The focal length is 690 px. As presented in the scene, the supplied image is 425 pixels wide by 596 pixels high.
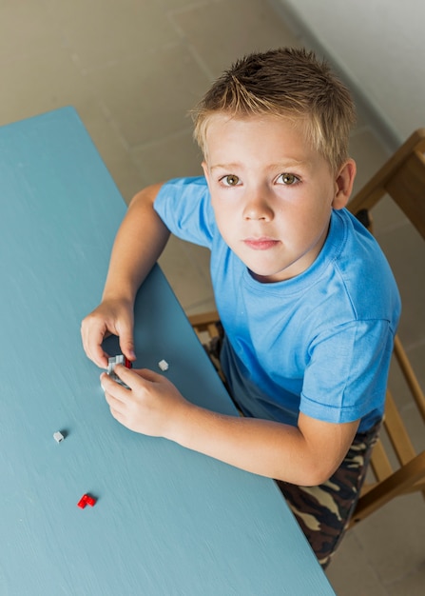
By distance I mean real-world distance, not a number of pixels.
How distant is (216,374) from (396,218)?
145cm

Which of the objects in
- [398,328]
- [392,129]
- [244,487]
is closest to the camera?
[244,487]

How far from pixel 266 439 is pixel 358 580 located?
0.93 metres

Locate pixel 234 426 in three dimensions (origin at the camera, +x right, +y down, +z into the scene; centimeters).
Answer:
(3, 17, 91)

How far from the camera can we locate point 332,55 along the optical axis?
257cm

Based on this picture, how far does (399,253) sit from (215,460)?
1459 millimetres

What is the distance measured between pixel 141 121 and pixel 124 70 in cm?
26

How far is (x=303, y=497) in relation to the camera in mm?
1155

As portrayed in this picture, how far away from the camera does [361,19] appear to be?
233cm

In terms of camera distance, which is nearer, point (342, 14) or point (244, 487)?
point (244, 487)

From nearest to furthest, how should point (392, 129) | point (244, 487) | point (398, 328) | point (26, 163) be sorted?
point (244, 487) → point (26, 163) → point (398, 328) → point (392, 129)

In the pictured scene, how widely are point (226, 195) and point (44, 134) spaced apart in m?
0.44

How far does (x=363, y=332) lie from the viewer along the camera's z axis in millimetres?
932

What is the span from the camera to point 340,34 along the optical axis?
247cm

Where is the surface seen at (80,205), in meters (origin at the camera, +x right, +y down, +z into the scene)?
(-0.21, -0.15, 1.12)

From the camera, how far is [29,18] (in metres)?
2.67

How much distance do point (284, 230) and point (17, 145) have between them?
0.54 meters

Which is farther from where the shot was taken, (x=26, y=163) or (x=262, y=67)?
(x=26, y=163)

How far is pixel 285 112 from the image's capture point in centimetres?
86

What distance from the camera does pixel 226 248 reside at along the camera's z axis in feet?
3.66

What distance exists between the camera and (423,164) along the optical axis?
118 centimetres

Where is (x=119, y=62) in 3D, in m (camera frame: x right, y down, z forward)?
(-0.35, -0.88, 2.57)

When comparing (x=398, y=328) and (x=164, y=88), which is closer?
(x=398, y=328)
